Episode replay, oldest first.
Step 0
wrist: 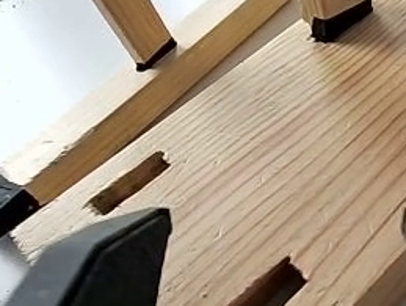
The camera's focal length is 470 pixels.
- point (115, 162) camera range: 22 cm
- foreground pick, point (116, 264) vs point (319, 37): Point (116, 264)
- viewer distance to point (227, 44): 29 cm
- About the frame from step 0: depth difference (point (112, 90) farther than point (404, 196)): 11 cm
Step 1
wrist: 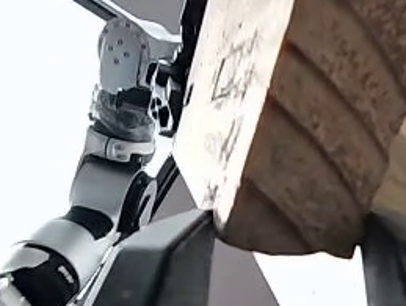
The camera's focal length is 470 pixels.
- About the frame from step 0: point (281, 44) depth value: 25 cm
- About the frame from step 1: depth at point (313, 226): 9 cm
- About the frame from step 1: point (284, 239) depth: 9 cm
